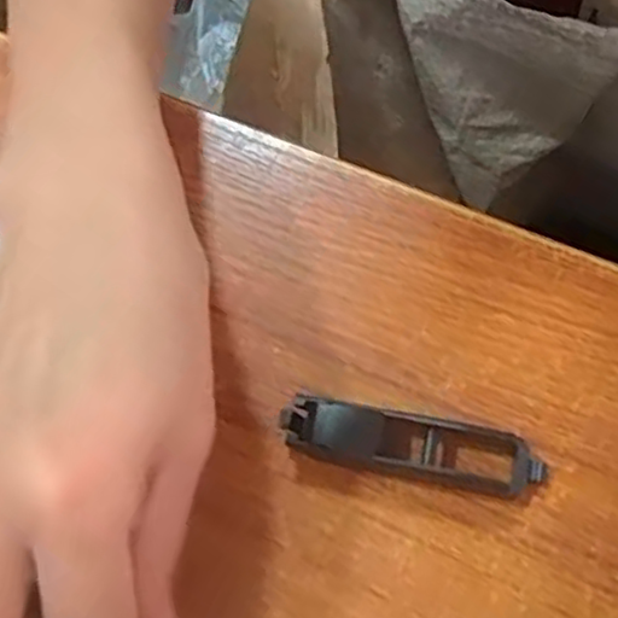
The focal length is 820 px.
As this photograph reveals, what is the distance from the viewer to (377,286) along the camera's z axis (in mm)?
268

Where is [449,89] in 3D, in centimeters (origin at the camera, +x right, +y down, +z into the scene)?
(7.2, -11.2, 40.3)

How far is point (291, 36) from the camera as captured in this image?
359mm

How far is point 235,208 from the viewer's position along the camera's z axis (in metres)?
0.280

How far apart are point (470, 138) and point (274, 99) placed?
4.70 inches

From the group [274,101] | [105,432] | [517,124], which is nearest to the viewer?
[105,432]

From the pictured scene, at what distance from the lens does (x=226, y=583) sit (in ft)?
0.815

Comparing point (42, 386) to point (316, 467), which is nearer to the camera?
point (42, 386)

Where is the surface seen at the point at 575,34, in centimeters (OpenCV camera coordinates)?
(11.0, -11.4, 32.3)

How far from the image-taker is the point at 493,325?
0.860 feet

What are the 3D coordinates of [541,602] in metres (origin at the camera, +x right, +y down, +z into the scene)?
(0.066, 0.081, 0.242)

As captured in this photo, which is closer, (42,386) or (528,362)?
(42,386)

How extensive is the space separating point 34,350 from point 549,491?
153 millimetres

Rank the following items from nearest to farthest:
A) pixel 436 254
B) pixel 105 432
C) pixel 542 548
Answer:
1. pixel 105 432
2. pixel 542 548
3. pixel 436 254

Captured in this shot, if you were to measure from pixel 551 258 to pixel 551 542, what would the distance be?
86mm

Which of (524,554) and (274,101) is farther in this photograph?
(274,101)

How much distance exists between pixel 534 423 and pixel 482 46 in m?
0.195

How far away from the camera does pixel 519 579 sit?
0.244 metres

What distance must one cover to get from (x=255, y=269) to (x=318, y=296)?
0.023m

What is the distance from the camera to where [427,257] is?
0.269 meters

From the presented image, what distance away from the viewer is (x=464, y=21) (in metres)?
0.350

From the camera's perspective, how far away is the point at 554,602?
0.241m

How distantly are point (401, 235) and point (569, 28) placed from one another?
129 mm
